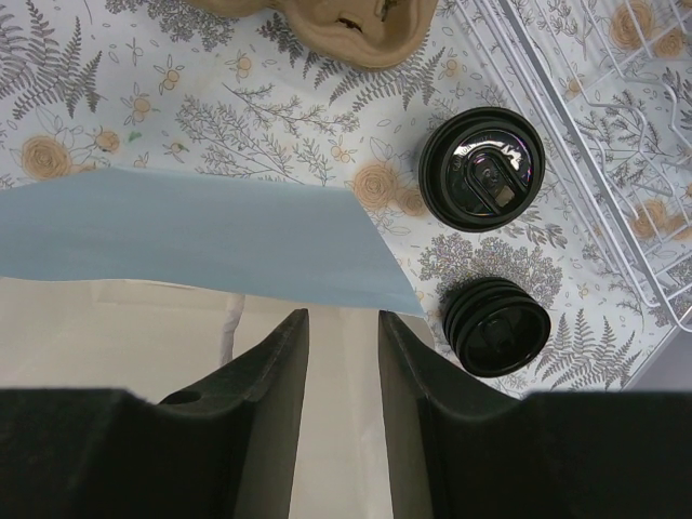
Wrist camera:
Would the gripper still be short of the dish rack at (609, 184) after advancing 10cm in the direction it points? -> yes
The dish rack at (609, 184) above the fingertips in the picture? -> yes
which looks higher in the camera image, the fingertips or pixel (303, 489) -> the fingertips
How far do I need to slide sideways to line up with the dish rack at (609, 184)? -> right by 25.8cm
